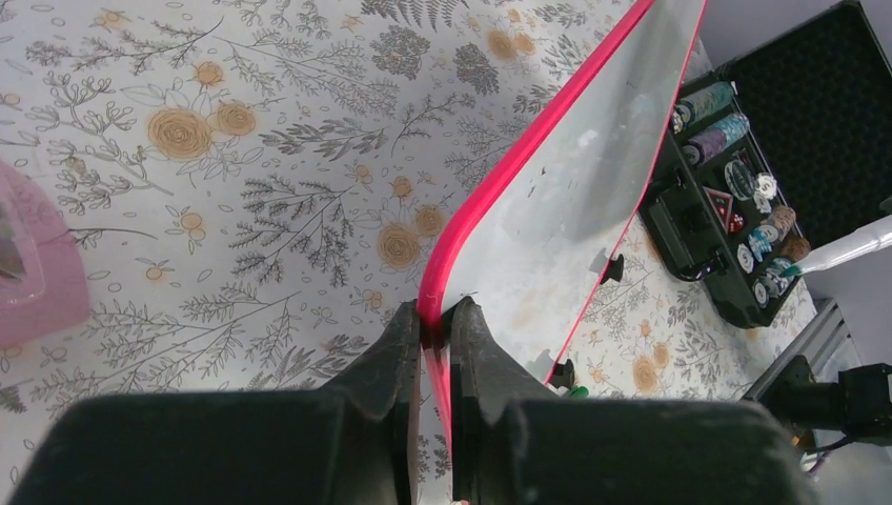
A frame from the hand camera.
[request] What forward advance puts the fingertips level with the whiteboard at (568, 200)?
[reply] 7.3 cm
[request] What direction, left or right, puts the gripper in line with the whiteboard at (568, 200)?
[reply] Right
